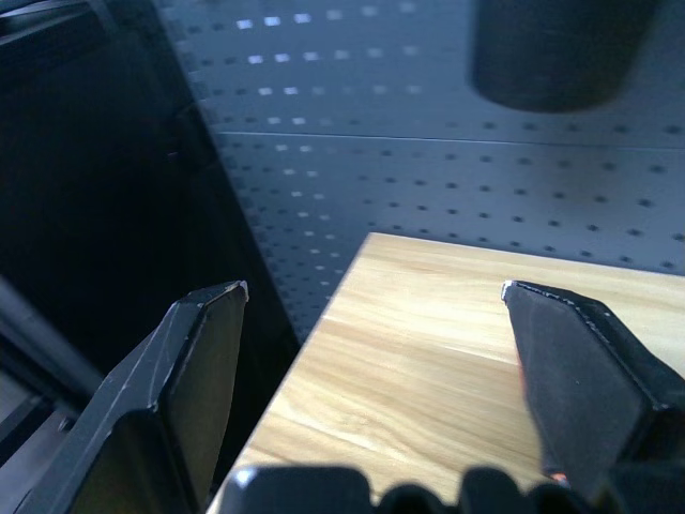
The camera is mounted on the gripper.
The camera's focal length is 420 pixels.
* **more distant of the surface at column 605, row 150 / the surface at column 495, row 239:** The surface at column 495, row 239.
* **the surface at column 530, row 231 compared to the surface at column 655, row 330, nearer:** The surface at column 655, row 330.
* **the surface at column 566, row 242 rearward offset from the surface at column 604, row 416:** 241 mm.
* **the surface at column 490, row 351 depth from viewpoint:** 279 mm.
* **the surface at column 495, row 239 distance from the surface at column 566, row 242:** 52 mm.
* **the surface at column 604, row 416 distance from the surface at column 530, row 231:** 273 mm.
